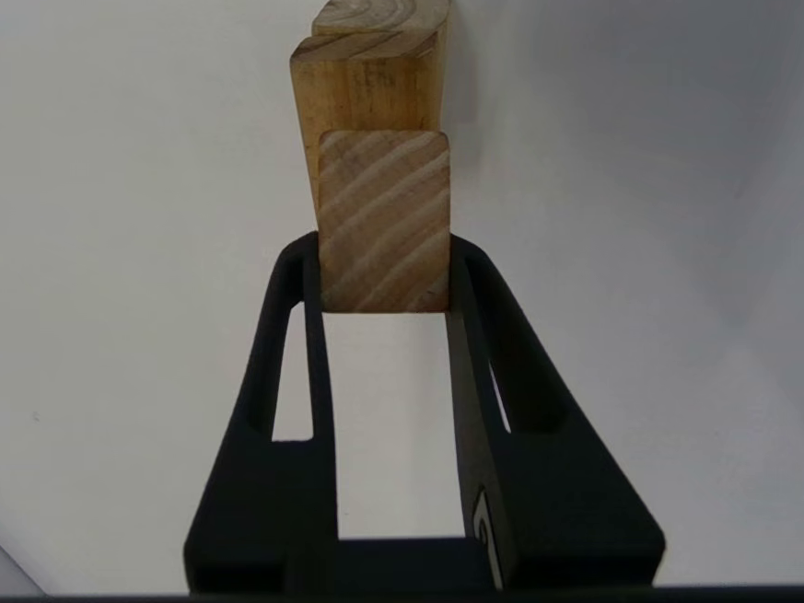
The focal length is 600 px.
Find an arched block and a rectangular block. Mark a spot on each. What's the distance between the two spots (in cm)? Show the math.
Arched block: pixel (363, 78), depth ≈ 11.8 cm
Rectangular block: pixel (383, 215), depth ≈ 10.3 cm
Offset across the image ≈ 2.9 cm
Depth offset = 11.8 - 10.3 = 1.5 cm
Total distance = sqrt(offset across the image^2 + depth offset^2) = sqrt(2.9^2 + 1.5^2) = 3.3 cm
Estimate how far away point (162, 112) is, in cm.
19.0
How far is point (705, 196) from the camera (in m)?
0.162
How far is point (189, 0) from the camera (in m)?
0.163
